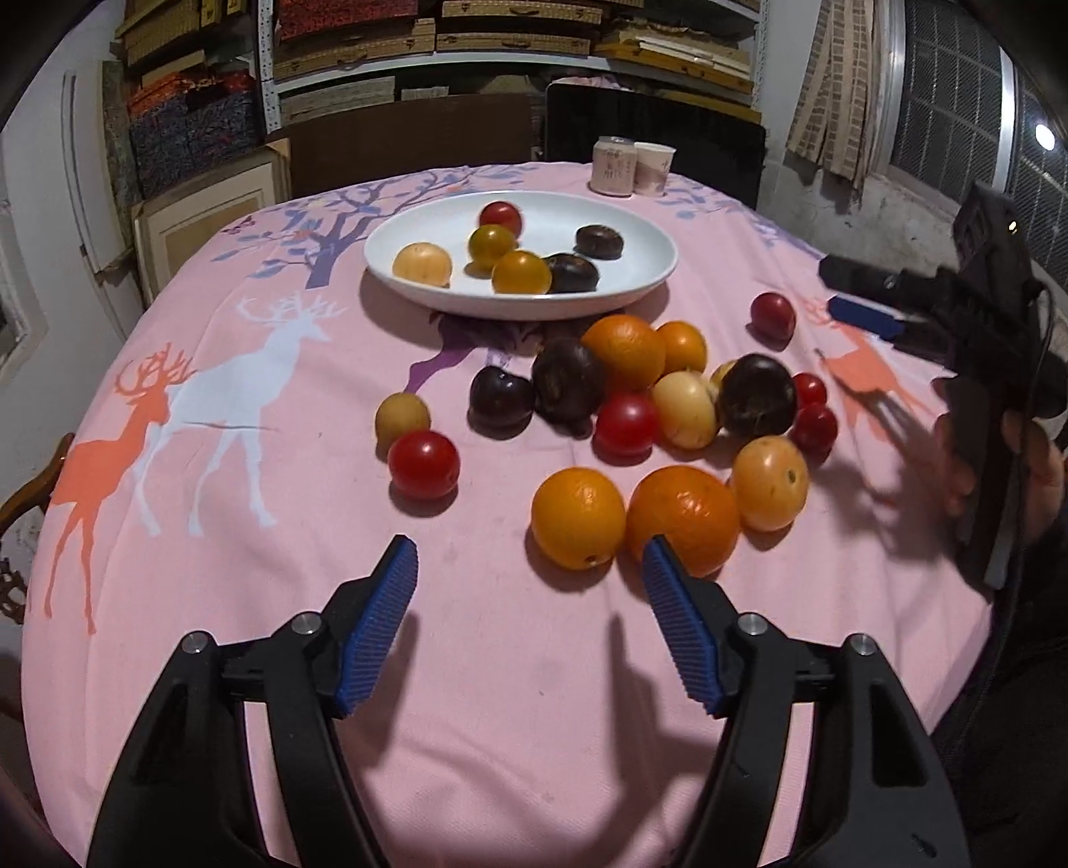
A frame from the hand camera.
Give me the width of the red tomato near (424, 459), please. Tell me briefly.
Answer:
Looks like 2.9 centimeters.
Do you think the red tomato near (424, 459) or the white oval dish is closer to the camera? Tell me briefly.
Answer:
The nearer one is the red tomato.
